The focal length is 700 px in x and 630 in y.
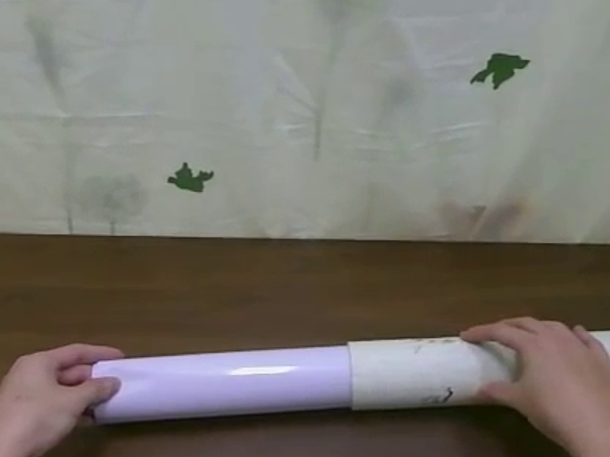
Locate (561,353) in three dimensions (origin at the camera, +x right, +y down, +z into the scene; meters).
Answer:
(0.196, 0.105, 0.543)

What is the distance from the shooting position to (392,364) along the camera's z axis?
0.619 m

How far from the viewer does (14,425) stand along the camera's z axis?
19.97 inches

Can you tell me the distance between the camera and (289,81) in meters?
0.661

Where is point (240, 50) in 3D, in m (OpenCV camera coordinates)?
(-0.060, -0.183, 0.637)

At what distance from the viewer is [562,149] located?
71.8cm

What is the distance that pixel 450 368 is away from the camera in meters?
0.620

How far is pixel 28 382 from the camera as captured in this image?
543 millimetres

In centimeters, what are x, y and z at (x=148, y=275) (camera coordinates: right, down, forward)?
(-17.6, 5.7, 80.5)

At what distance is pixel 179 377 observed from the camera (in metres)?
0.605

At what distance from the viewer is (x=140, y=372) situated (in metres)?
0.610

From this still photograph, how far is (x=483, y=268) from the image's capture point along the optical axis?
0.817m

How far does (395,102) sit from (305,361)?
27.6 centimetres

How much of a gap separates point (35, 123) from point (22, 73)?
0.217ft
